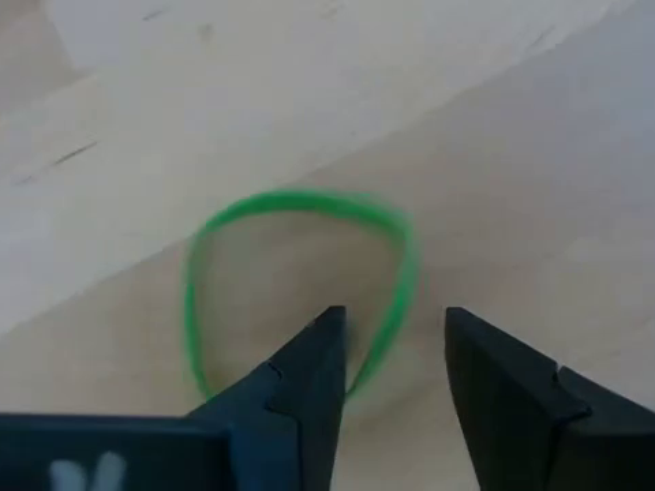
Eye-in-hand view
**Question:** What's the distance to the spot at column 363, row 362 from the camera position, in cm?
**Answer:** approx. 10.6 centimeters

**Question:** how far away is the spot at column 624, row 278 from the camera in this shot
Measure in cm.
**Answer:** approx. 10.8 centimeters

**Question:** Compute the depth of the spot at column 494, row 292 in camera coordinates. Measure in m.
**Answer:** approx. 0.107 meters

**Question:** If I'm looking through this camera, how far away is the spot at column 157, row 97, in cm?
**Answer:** approx. 10.6 centimeters

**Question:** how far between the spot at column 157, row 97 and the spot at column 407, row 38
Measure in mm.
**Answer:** approx. 62 millimeters

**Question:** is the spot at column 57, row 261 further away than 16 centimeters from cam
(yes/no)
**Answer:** no

